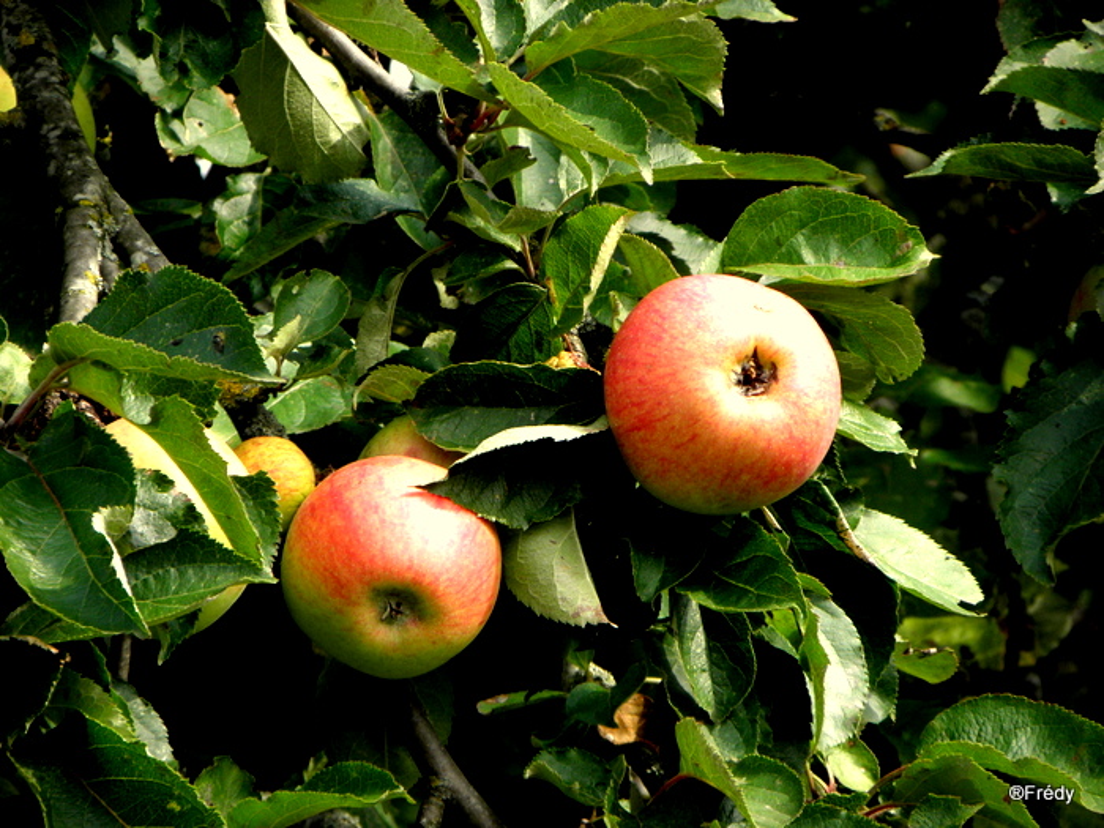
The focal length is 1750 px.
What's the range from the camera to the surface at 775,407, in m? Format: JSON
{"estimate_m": 0.492}

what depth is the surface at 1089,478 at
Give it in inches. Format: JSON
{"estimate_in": 25.6}

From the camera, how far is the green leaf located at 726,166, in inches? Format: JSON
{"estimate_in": 21.3}

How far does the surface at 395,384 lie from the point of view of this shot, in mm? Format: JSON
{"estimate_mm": 533}

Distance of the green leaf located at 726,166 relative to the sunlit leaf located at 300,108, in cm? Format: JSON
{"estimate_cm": 14.5}

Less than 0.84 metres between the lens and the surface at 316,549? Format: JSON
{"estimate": true}

